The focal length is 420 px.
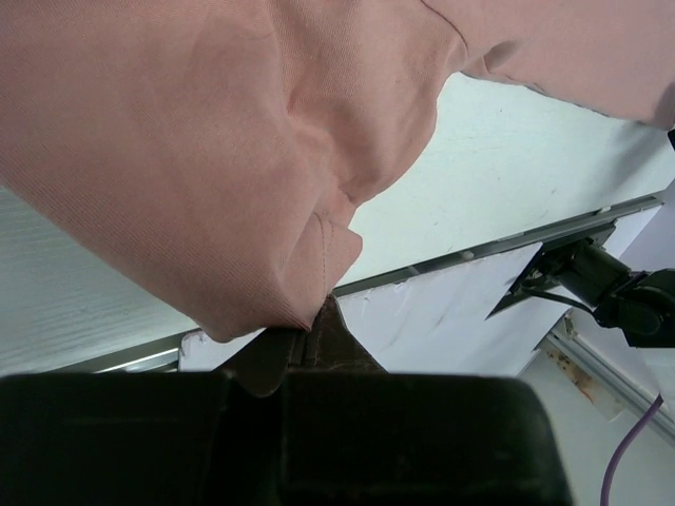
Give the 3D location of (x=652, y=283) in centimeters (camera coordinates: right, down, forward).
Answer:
(33.9, 2.7, 43.0)

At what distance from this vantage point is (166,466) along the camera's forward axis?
31 mm

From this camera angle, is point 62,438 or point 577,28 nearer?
point 62,438

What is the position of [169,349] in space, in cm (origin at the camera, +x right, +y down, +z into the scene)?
(-8.3, 4.8, 21.5)

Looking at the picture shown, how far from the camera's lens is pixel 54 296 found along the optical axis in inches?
6.22

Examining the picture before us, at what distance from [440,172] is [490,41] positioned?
3.21 inches

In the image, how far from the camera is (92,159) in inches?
4.57

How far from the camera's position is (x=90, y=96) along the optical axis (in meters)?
0.114

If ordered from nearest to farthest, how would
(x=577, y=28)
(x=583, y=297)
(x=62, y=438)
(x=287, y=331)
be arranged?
(x=62, y=438) → (x=287, y=331) → (x=577, y=28) → (x=583, y=297)

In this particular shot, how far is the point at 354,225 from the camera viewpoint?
237mm

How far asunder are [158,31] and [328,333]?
98mm

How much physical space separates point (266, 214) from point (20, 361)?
124 millimetres

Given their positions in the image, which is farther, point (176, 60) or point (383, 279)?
point (383, 279)

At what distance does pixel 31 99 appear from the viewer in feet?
0.351

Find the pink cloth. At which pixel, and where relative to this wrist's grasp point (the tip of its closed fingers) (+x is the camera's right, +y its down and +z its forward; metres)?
[190,158], offset (-0.039, -0.048, -0.018)

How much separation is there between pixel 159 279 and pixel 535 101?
25.4 centimetres

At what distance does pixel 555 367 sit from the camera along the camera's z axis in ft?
2.820

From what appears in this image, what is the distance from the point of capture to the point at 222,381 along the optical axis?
40 millimetres
